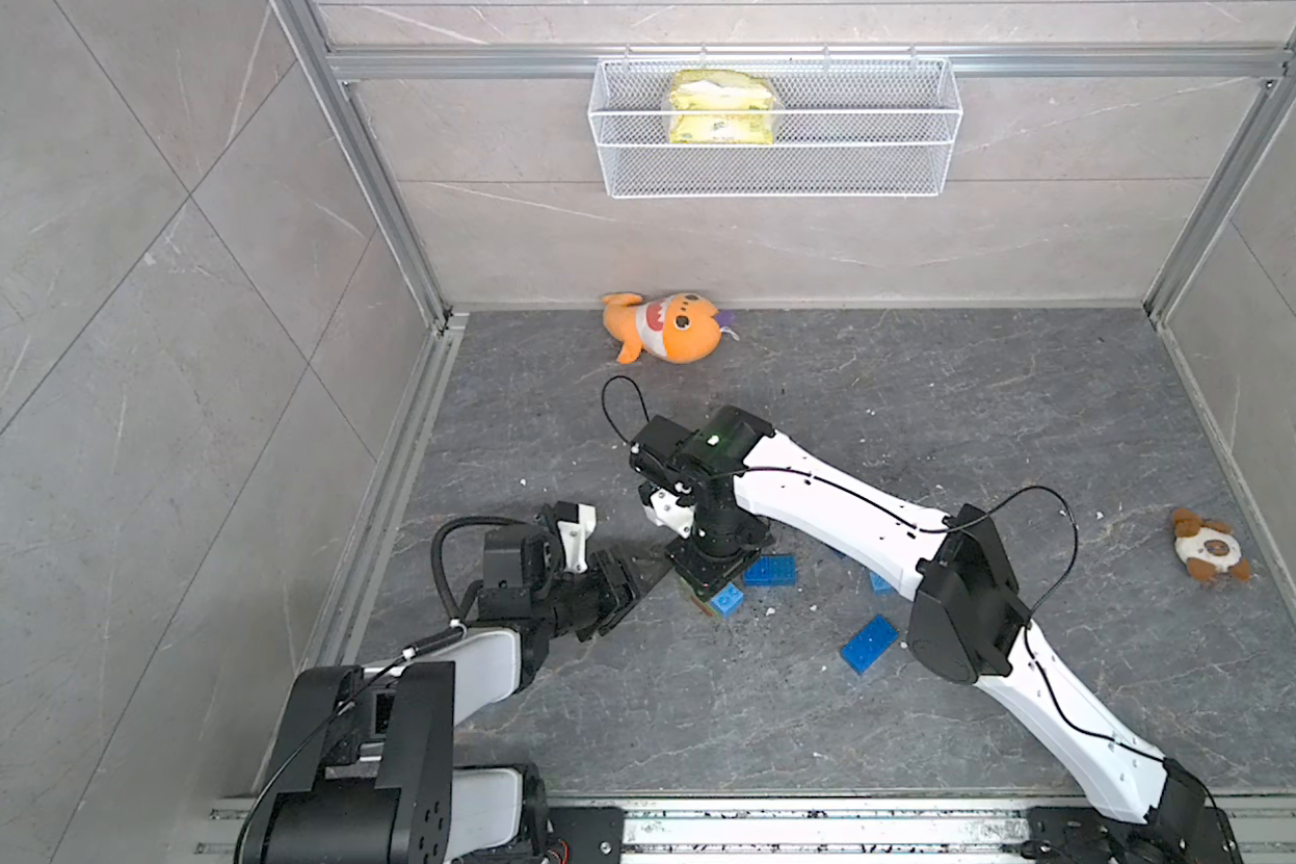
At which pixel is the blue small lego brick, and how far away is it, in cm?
(771, 570), 92.8 cm
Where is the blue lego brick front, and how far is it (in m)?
(871, 642), 0.868 m
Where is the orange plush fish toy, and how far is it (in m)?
(683, 329), 1.084 m
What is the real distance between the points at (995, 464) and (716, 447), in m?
0.529
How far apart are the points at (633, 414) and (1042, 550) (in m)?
0.584
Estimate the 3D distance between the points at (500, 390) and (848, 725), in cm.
67.6
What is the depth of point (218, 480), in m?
0.786
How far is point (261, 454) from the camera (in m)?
0.851
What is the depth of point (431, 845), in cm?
44.3
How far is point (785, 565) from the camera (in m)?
0.929
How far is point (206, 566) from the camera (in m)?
0.770
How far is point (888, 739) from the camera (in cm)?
82.0
